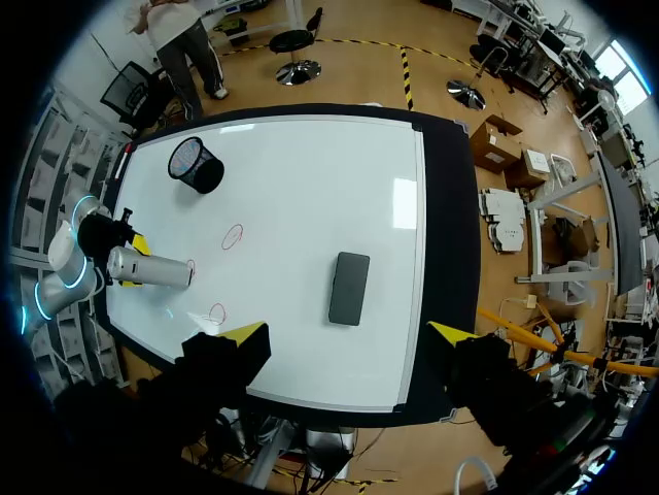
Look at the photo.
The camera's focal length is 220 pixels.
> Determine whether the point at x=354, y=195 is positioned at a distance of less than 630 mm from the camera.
Yes.
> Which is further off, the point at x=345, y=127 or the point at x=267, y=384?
The point at x=345, y=127.
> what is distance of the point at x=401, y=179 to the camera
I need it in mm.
381 mm.
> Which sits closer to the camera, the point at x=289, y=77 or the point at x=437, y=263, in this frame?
The point at x=437, y=263.
